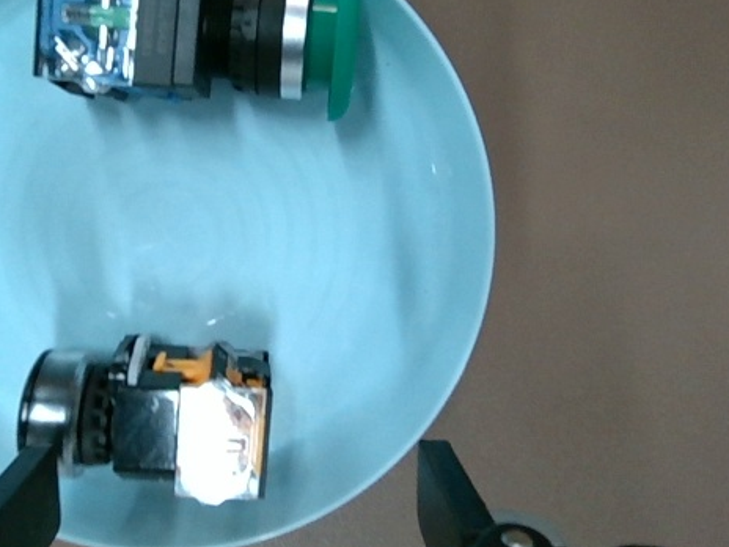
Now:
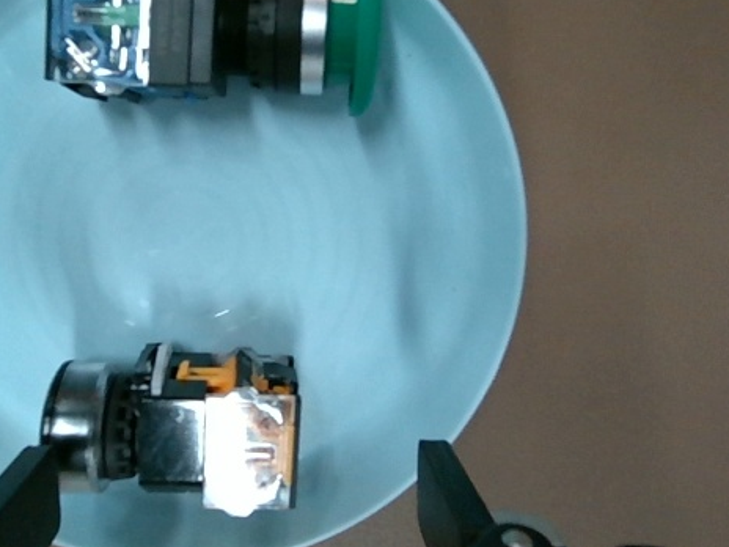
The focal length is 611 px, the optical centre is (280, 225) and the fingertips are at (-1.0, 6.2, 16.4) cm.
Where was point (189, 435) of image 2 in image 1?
[163, 424]
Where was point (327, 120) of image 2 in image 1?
[307, 123]
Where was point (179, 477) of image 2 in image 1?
[153, 464]
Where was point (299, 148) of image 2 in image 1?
[279, 149]
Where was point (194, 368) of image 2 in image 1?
[170, 360]
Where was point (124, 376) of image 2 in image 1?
[103, 366]
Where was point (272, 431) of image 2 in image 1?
[244, 423]
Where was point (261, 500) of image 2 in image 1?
[233, 489]
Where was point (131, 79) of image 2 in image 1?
[117, 78]
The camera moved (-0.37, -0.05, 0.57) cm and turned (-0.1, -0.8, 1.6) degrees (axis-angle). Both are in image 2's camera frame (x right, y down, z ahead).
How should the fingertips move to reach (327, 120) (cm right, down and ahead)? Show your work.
Same point in image 1: (307, 123)
Lens distortion: small
Corrected for the turn = (307, 123) rotated by (0.1, 0.8, -1.6) degrees = (313, 121)
Parallax in x = 313 − 327 = -14 px
Pixels from centre = 313 − 280 = 33 px
Depth = (focal length × move right − pixels from centre × move ahead) / parallax = (611 × (-0.37) − 33 × 0.57) / (-14) = (-226.07 − 18.81) / (-14) = -244.88 / (-14) = 17.5 cm
Right of the camera = (x − centre x) × depth / focal length = (327 − 280) × 17.5 / 611 = 1.3 cm
Down from the camera = (y − centre y) × depth / focal length = (120 − 225) × 17.5 / 611 = -3.0 cm
From the fingertips = (right, down, depth) − fingertips = (1.3, -3.0, 17.5) − (-1.0, 6.2, 16.4) = (2.3, -9.2, 1.1) cm
Between the fingers? no
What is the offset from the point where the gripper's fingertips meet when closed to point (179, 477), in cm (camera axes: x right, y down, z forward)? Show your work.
Same point in image 1: (153, 464)
Lens distortion: small, but there's too little parallax to triangulate reliably
Depth by eye ≈ 16.0 cm
Right of the camera = (x − centre x) × depth / focal length = (179 − 280) × 16.0 / 611 = -2.6 cm
Down from the camera = (y − centre y) × depth / focal length = (477 − 225) × 16.0 / 611 = 6.6 cm
From the fingertips = (right, down, depth) − fingertips = (-2.6, 6.6, 16.0) − (-1.0, 6.2, 16.4) = (-1.6, 0.4, -0.4) cm
Between the fingers? yes
